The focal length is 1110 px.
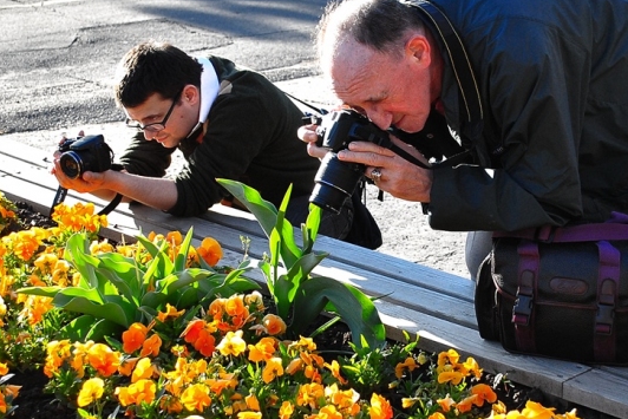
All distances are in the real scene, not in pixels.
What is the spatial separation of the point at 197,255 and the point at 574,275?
3.70ft

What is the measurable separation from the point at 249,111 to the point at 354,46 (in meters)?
1.17

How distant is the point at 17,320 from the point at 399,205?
8.14 ft

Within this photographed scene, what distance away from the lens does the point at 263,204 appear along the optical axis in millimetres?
3115

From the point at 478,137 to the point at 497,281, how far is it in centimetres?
37

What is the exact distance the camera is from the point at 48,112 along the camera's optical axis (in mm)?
6532

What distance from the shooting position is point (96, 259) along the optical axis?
2975 mm

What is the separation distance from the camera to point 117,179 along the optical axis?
12.1ft

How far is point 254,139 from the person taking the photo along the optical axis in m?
3.86

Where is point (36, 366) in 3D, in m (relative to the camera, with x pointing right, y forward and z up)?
(-0.73, 2.88, -0.41)

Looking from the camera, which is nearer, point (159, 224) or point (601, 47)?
point (601, 47)

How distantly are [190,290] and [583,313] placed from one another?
104 cm

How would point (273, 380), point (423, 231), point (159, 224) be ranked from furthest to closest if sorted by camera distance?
point (423, 231), point (159, 224), point (273, 380)

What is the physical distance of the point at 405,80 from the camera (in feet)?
9.02

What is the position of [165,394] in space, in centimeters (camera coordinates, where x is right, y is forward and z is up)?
(-35, 259, -43)

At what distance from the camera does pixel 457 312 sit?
3112 millimetres

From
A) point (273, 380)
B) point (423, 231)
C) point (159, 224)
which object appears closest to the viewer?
point (273, 380)

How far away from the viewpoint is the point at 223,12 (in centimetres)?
973

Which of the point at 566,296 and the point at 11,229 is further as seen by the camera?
the point at 11,229

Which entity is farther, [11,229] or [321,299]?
[11,229]

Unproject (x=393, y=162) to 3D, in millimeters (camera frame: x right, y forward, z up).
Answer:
(201, 2806, 119)

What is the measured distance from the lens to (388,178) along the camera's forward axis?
2.82 m

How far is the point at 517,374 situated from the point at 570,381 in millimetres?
139
